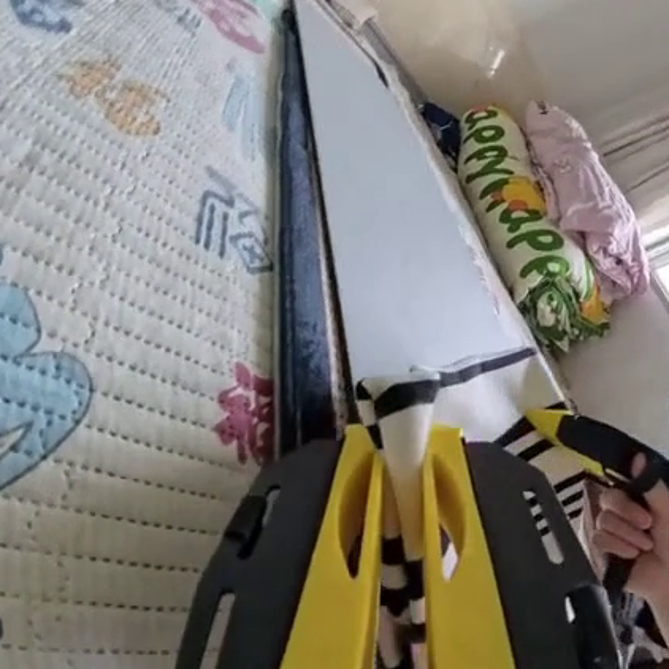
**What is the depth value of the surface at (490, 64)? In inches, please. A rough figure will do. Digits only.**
88

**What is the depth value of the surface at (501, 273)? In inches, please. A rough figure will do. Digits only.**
68

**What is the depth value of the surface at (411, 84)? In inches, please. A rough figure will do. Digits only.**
86

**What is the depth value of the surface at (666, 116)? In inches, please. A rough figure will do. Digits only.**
83

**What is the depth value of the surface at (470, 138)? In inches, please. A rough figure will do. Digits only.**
82

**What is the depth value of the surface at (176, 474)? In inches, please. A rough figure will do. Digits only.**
7

